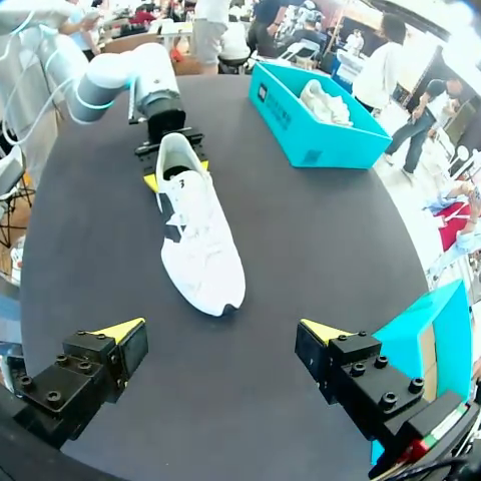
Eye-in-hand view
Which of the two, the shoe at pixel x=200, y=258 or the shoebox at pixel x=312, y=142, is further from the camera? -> shoebox
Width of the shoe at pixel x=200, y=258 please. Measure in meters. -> 0.091
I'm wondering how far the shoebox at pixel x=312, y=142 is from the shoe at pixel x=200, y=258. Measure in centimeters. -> 34.2
